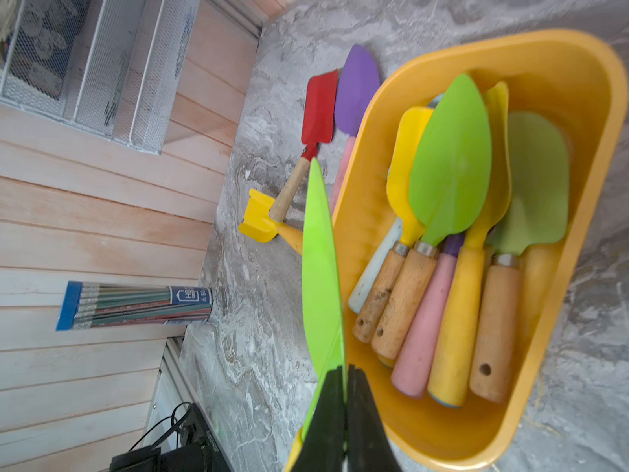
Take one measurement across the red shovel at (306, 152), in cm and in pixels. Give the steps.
Real span ≈ 17.2 cm
Edges: (292, 199), (332, 71)
Span in pixels = √((332 - 292)² + (199 - 71)²) = 134 px
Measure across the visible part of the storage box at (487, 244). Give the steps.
Real span ≈ 16.3 cm
Edges: (340, 195), (572, 272)
Span in pixels = √((572 - 340)² + (272 - 195)²) = 244 px
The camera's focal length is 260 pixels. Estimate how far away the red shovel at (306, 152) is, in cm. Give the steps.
Depth = focal length · real span / span in pixels = 260 · 17.2 / 134 = 33.4 cm
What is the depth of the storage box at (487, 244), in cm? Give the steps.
Depth = focal length · real span / span in pixels = 260 · 16.3 / 244 = 17.4 cm
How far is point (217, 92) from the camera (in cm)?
61.7
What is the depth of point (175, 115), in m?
0.567
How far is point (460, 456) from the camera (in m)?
0.143
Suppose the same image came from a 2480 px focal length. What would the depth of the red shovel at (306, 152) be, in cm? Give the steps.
Depth = focal length · real span / span in pixels = 2480 · 17.2 / 134 = 318.3 cm
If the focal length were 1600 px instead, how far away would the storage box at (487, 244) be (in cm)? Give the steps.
Depth = focal length · real span / span in pixels = 1600 · 16.3 / 244 = 106.9 cm
